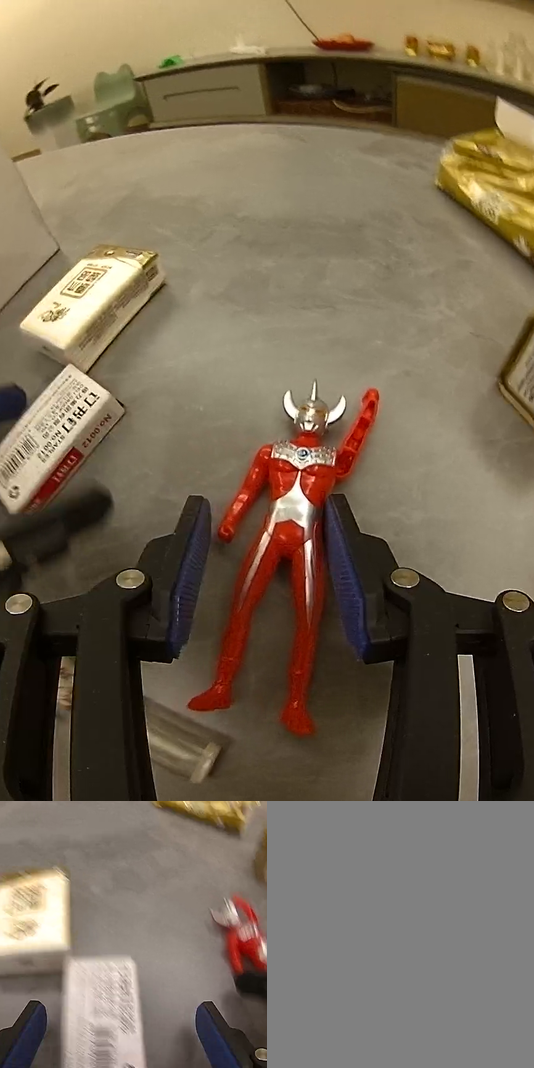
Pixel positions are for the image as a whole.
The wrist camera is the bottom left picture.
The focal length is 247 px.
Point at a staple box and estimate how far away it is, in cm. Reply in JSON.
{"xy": [103, 1024], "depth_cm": 11.1}
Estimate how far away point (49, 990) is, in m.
0.137
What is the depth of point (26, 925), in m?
0.132
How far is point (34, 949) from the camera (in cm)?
12.4
